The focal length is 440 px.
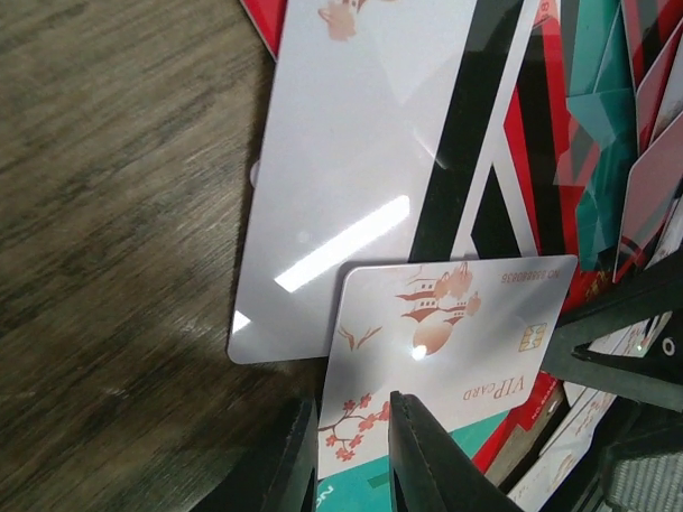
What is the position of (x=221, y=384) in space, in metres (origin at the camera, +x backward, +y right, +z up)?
(-0.081, -0.022, -0.024)

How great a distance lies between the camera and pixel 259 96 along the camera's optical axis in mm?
70

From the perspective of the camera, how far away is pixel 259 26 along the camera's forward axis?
0.065m

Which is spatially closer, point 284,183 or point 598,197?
point 284,183

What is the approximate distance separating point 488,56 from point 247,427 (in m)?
0.091

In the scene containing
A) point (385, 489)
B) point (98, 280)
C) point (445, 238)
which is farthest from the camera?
point (385, 489)

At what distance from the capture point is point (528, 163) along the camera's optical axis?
0.363ft

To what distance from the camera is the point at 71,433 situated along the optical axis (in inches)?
2.65

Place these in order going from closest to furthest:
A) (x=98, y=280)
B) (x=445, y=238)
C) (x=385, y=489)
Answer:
(x=98, y=280)
(x=445, y=238)
(x=385, y=489)

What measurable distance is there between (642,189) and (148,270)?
16.1 cm

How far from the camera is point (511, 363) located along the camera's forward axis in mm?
135

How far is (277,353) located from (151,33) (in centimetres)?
5.7

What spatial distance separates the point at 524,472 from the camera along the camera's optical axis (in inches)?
7.42

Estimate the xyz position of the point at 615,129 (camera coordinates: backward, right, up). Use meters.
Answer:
(-0.135, 0.086, 0.040)

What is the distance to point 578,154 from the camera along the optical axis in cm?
12.5

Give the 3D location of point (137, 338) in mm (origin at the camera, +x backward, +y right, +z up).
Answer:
(-69, -32, -13)

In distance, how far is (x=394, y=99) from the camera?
8.1 cm

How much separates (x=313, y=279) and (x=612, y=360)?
0.410 feet

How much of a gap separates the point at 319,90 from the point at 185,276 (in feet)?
0.123

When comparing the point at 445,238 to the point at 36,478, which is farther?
the point at 445,238

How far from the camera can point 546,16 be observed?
0.099 metres

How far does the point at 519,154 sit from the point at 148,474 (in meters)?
0.105
